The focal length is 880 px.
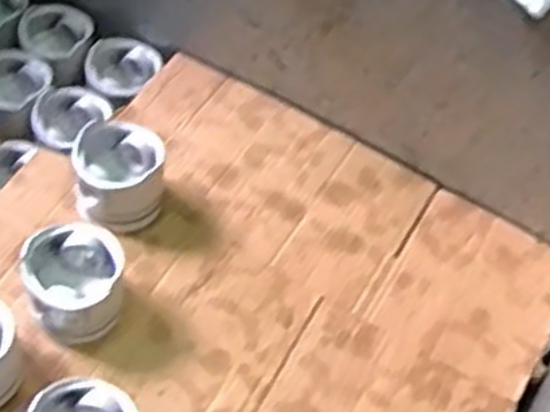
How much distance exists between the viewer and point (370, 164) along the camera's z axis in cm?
115.6

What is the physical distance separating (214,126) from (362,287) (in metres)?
0.29

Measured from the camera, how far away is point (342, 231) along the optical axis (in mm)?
1082

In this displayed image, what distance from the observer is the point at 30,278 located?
0.89 m

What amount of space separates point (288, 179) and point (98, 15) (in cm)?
39.2

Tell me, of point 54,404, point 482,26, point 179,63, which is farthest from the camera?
point 179,63

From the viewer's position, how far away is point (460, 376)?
999 millimetres

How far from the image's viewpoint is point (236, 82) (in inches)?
47.51

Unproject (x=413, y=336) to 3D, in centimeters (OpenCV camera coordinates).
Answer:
(15.3, 14.6, 102.3)

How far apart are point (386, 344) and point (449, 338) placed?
74 mm

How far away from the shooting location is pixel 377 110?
111.7 cm

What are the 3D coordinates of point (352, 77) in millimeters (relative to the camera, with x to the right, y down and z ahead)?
(95, -160, 1099)

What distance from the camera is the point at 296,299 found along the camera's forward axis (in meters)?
1.02

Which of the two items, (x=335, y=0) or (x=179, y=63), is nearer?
(x=335, y=0)

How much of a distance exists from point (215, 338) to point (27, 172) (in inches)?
12.60

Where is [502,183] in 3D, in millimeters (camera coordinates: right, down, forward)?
(275, -29, 1115)

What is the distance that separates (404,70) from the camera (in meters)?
1.05

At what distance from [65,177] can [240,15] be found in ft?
1.00

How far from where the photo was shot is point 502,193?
112.4cm

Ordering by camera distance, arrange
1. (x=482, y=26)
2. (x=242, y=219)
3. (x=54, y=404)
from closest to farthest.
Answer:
(x=54, y=404)
(x=482, y=26)
(x=242, y=219)

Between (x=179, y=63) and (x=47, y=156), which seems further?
(x=179, y=63)

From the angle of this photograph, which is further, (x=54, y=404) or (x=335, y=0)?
(x=335, y=0)

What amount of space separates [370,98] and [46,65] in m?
0.44
